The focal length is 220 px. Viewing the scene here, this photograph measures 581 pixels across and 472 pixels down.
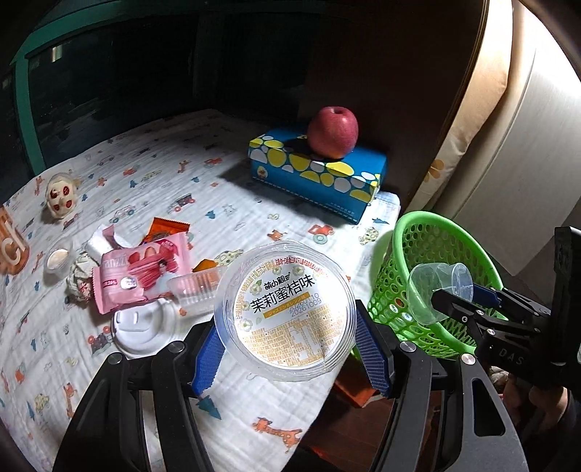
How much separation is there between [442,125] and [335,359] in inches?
17.15

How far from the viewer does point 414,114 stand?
12.54 inches

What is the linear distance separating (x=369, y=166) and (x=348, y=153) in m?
0.043

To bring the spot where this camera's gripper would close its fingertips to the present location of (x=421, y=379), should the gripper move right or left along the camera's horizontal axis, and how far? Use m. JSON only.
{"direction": "right", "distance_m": 0.044}

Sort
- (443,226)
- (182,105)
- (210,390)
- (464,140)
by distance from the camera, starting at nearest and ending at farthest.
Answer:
(210,390) < (443,226) < (464,140) < (182,105)

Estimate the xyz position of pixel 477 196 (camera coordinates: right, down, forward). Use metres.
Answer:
(0.575, -0.153, 0.492)

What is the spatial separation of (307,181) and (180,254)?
0.228 m

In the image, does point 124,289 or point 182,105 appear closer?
point 124,289

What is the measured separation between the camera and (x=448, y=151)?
53.4 cm

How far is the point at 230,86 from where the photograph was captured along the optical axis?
625 millimetres

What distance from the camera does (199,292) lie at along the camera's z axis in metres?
0.181

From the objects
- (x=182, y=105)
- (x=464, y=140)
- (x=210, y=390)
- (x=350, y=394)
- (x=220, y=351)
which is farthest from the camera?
(x=182, y=105)

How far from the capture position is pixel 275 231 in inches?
13.32

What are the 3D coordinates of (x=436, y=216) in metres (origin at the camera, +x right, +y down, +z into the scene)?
(0.276, -0.057, 0.352)

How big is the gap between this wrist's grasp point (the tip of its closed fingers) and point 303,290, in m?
0.026

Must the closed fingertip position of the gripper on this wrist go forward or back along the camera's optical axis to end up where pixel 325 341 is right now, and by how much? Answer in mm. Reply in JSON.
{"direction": "back", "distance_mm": 32}

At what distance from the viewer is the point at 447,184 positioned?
727mm

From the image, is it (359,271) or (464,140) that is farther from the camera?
(464,140)

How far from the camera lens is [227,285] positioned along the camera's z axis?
4.15 inches

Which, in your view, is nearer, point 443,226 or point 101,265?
point 101,265

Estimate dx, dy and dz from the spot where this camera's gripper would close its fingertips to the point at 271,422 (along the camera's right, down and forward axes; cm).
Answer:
(-1.8, 13.6, 3.9)

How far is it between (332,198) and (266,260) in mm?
272

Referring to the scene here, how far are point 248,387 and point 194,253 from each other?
0.619ft

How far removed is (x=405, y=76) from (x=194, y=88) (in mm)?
695

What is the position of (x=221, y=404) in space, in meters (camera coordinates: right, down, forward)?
(-0.068, 0.156, 0.174)

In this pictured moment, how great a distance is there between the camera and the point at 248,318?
100mm

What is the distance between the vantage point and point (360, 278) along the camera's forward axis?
0.959 feet
